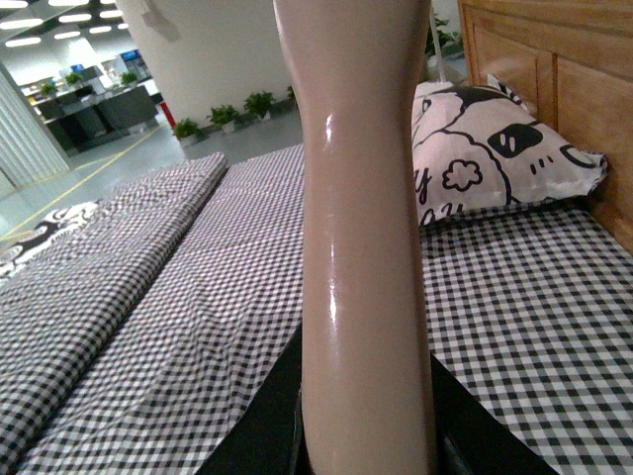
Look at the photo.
### Please estimate how far pixel column 63, row 276 lies from pixel column 41, row 345.
A. 12.2 in B. 28.5 in C. 8.0 in D. 18.6 in
A.

### Distance of pixel column 63, row 276 from the lens?
A. 86.1 in B. 42.6 in
B.

### Give me the range from the camera to pixel column 85, row 411.
A. 18.3 in B. 7.8 in C. 12.0 in D. 27.9 in
D.

### Determine the distance from pixel column 106, row 332 to pixel column 404, row 435.
A. 38.0 in B. 18.5 in
A.

### Distance of pixel column 41, row 345 from the lens?
A. 32.5 in B. 15.1 in C. 69.9 in
A.

### Which has more distance from the camera: pixel column 404, row 435 or pixel column 95, row 238?
A. pixel column 95, row 238 B. pixel column 404, row 435
A.

